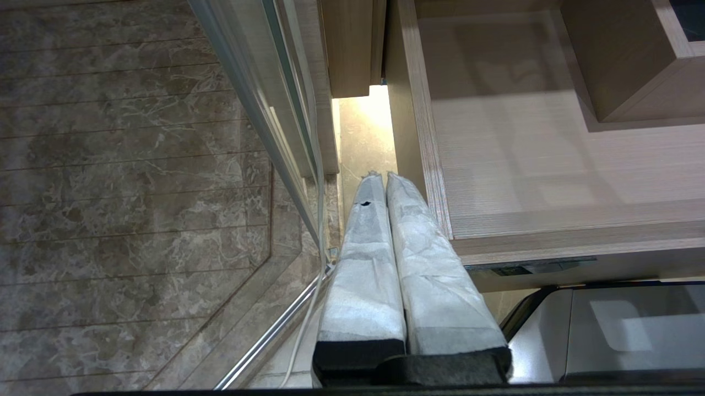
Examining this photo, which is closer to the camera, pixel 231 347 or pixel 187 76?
pixel 231 347

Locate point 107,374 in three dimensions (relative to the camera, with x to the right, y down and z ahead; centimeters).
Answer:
(-12.5, 8.7, 18.5)

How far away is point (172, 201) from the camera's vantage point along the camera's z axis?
21.4cm

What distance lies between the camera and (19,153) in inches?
8.72

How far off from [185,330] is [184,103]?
5.57 inches

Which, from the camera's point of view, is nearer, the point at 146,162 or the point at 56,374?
the point at 56,374

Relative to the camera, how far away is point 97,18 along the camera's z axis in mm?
254

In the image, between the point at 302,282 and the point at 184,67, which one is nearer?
the point at 302,282

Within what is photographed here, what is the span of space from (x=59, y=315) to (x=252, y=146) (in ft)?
0.46

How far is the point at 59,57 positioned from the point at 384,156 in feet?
0.75

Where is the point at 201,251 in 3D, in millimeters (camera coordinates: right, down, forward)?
(-85, 27, 205)

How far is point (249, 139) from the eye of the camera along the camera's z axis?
0.745 ft

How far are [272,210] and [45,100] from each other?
168 mm

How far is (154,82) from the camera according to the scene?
0.24 m

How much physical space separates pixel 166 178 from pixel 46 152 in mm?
77

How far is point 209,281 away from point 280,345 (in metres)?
0.05

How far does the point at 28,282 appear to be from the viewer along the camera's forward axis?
0.20 metres

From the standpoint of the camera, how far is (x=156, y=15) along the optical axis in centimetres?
25.5

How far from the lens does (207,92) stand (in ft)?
0.78

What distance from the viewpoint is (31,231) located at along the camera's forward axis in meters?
0.21

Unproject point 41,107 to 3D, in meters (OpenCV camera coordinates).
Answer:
(-0.199, -0.063, 0.232)
